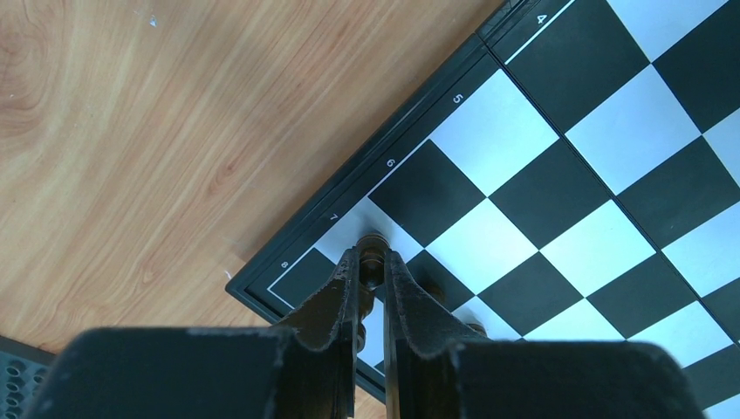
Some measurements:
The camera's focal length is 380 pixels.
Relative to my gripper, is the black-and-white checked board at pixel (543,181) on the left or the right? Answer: Confirmed: right.
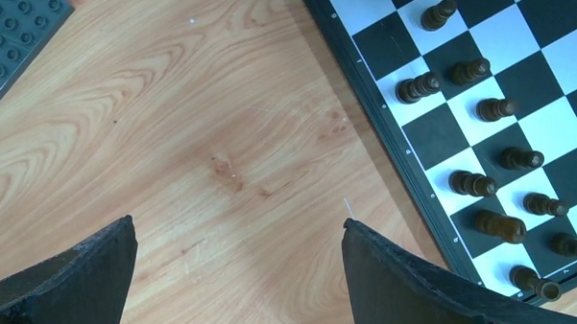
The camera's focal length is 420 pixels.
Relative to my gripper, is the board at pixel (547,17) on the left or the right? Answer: Confirmed: right.
